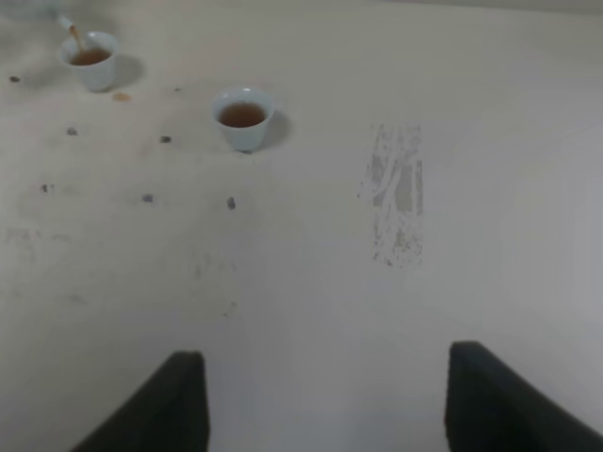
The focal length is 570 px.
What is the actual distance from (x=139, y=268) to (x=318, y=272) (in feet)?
0.467

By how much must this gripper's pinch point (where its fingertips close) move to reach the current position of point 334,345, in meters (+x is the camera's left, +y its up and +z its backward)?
(-0.020, -0.052, -0.288)

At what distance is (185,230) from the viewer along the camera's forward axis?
0.477m

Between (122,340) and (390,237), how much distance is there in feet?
0.734

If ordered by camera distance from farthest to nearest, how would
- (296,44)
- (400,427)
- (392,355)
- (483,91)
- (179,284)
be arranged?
(296,44) → (483,91) → (179,284) → (392,355) → (400,427)

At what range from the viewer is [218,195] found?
1.649ft

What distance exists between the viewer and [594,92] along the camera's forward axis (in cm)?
58.4

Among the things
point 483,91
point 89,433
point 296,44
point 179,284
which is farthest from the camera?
point 296,44

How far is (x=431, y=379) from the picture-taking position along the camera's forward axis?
0.391 meters

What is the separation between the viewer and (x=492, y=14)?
0.679 meters

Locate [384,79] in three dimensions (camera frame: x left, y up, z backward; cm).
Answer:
(-9.1, 15.9, -60.4)

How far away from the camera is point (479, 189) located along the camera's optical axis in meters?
0.502

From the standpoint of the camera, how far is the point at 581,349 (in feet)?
1.315

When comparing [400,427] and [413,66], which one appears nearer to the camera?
[400,427]

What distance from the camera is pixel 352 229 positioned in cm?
47.6

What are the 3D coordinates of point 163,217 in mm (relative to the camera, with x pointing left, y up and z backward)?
(116, 11, -487)

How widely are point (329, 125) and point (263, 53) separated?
14.2 cm

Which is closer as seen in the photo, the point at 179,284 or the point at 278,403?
the point at 278,403

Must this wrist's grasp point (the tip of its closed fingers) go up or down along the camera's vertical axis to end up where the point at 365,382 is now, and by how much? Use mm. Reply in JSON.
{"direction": "down", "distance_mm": 74}

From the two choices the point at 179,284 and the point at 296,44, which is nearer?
the point at 179,284

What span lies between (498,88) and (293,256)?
300 millimetres

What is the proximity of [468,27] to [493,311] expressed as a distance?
1.254ft

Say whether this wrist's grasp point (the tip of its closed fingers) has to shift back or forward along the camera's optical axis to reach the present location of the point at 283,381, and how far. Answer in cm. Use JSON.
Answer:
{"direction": "forward", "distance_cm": 27.1}

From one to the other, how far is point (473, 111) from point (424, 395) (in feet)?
1.010

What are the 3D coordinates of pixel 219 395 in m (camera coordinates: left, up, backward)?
(0.054, -0.112, -0.386)

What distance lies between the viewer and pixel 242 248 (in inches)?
18.28

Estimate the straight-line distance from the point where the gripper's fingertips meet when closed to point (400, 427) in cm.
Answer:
27.6
